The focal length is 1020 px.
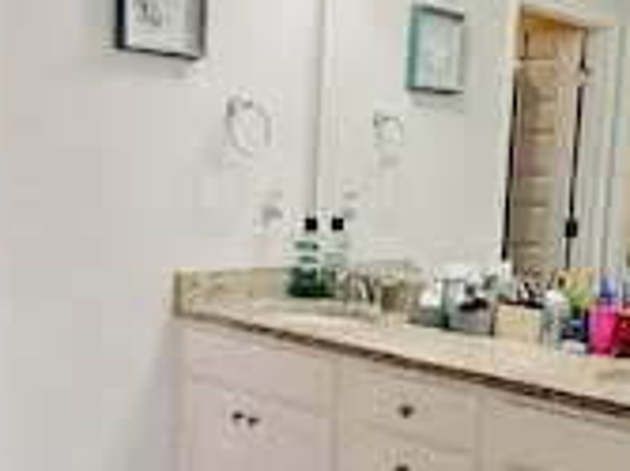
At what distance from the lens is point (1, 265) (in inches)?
97.6

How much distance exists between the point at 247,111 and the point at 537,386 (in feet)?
4.29

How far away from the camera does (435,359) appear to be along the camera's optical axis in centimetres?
224

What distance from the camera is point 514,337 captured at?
8.61 feet

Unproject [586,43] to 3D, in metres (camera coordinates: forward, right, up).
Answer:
(2.69, 0.71, 0.50)

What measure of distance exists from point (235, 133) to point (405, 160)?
521 mm

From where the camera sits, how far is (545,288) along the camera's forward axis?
2.73 m

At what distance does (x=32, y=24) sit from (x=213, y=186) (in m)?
0.69

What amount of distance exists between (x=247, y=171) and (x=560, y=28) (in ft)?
3.15

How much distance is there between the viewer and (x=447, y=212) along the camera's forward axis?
3.00 m

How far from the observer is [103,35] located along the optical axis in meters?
2.61

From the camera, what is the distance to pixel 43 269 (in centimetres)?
256

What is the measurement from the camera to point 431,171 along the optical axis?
305 cm

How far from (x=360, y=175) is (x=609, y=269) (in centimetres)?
85

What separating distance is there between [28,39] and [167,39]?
15.5 inches

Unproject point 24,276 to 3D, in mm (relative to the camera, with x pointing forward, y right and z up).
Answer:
(2526, -723, -107)

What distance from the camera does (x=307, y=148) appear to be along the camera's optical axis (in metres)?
3.16

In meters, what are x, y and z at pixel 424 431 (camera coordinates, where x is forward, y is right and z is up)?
(2.24, 0.24, -0.44)
